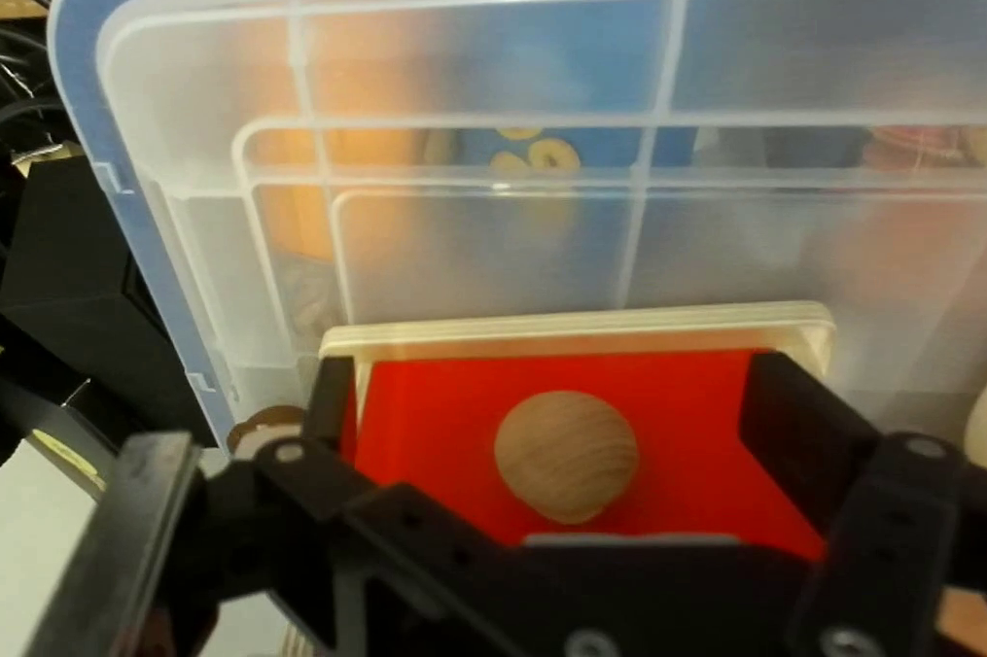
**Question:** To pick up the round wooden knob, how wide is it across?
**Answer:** 3.6cm

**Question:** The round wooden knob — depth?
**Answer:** 18.9cm

